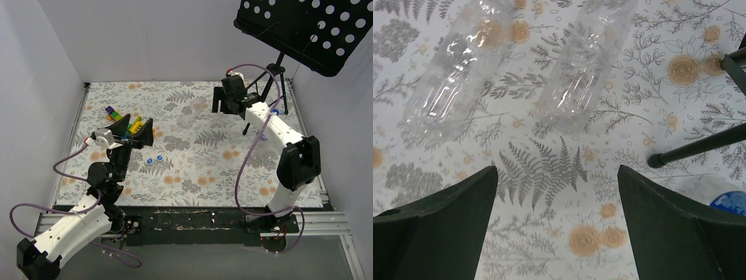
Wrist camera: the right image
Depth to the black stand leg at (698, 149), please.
approx. 0.219 metres
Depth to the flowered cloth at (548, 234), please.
approx. 0.324 metres
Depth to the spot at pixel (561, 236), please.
approx. 0.323 metres
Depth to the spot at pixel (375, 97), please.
approx. 0.330 metres
